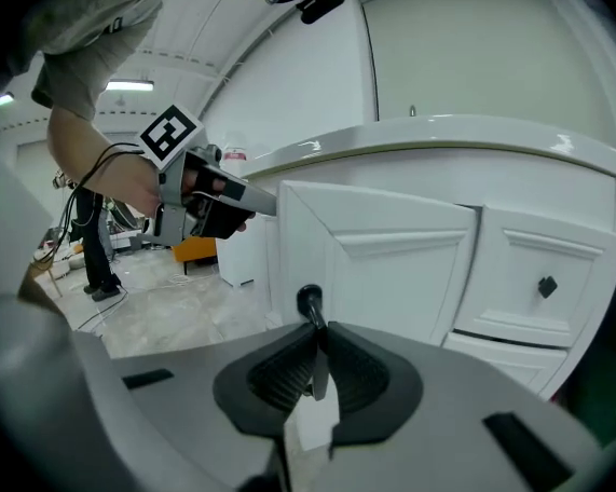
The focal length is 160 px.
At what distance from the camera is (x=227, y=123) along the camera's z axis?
5.770 ft

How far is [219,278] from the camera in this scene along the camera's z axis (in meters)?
1.515

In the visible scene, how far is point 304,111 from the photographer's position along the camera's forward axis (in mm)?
926

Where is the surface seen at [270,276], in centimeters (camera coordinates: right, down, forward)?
(-13.8, 11.2, 58.7)

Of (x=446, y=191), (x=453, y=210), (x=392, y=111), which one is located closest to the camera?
(x=453, y=210)

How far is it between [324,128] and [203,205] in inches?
37.75

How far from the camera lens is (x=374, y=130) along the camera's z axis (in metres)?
0.238

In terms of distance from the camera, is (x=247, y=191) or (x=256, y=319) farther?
(x=256, y=319)

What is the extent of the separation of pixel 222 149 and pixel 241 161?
0.194 m

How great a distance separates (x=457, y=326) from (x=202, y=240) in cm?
201.6

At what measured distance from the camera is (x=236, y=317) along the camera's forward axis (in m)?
0.999

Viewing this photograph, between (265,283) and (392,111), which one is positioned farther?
(392,111)

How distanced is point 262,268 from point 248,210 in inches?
17.39

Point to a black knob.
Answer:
(546, 286)

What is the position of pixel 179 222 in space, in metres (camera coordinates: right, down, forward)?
(-0.162, -0.029, 0.178)

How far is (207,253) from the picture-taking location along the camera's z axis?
1677 millimetres

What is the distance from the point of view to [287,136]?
1.066 meters

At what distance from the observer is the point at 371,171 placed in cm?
27.8
